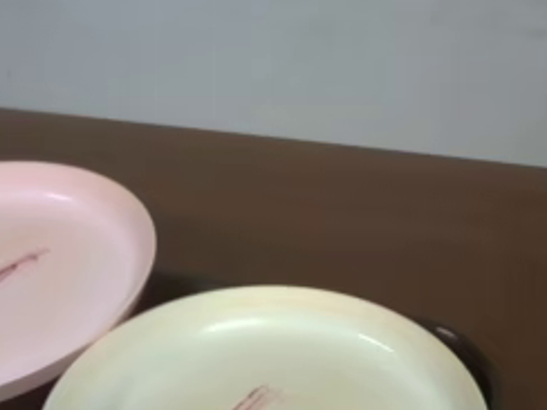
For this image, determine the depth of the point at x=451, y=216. 52.5cm
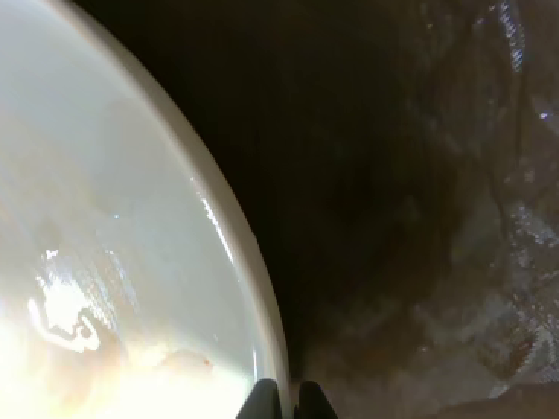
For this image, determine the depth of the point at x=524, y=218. 8.5cm
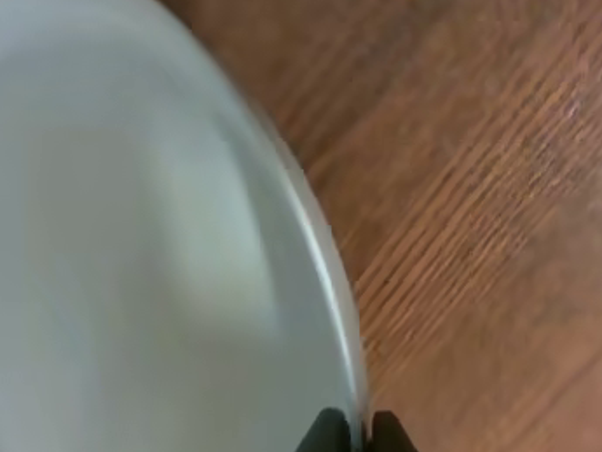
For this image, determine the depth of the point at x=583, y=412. 13.0cm
